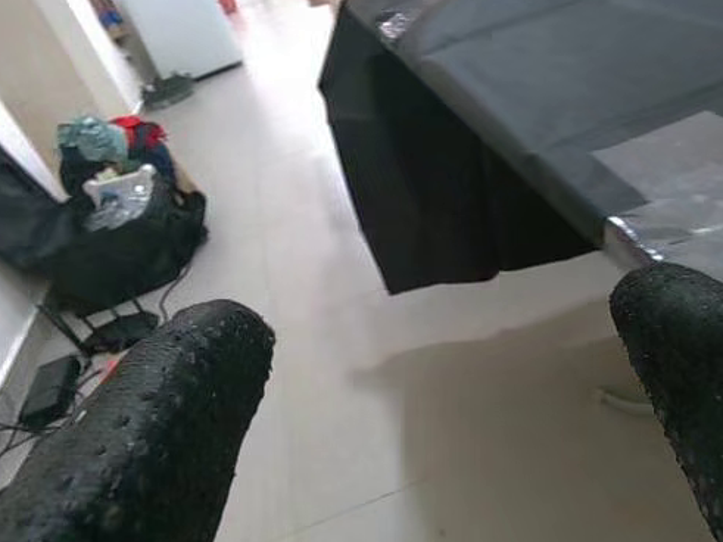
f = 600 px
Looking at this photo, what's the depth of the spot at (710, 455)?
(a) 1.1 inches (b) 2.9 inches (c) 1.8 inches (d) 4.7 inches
b
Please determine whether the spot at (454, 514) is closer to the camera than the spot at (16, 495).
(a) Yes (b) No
b
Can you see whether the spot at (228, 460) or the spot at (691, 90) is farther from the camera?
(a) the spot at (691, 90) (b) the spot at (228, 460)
a
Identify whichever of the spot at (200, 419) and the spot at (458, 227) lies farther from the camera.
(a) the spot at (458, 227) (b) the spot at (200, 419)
a
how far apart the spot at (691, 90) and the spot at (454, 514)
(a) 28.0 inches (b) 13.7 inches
a
